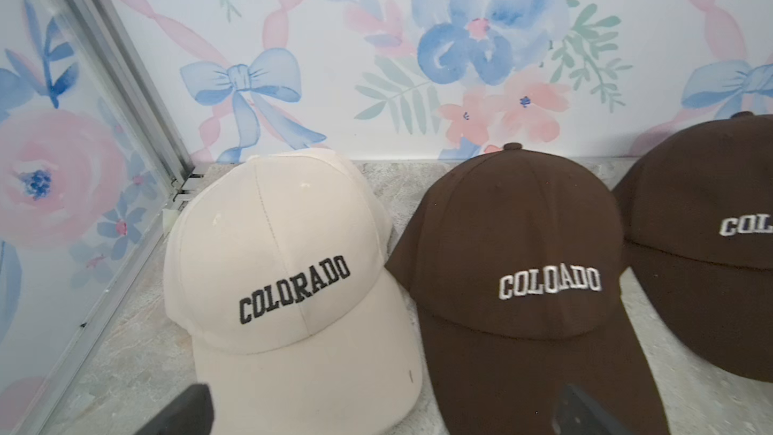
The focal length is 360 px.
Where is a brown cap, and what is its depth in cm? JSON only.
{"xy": [504, 260], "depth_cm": 25.5}
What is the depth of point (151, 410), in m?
0.270
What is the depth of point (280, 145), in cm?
47.7
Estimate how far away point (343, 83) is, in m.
0.417
